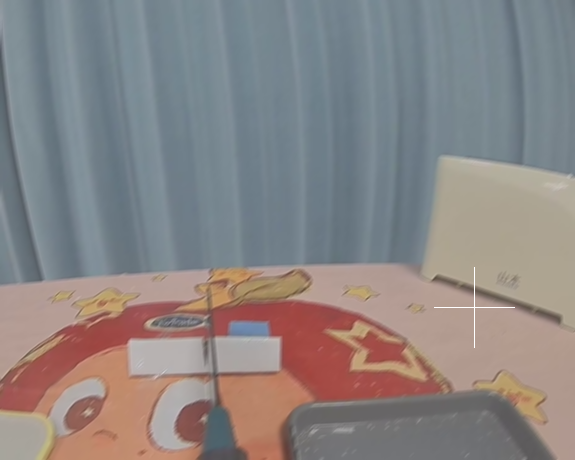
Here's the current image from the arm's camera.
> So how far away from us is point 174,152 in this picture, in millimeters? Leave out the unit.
867
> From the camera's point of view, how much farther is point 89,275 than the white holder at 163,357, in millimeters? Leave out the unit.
669
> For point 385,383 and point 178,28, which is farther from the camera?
point 178,28
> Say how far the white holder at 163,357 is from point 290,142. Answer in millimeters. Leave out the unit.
789
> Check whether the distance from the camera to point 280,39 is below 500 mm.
No
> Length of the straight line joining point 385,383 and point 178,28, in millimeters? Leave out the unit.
950
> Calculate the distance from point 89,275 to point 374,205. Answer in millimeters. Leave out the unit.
900
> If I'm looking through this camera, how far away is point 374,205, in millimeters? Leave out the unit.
1002
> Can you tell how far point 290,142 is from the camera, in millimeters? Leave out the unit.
919
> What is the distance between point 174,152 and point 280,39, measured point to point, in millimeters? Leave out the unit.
422
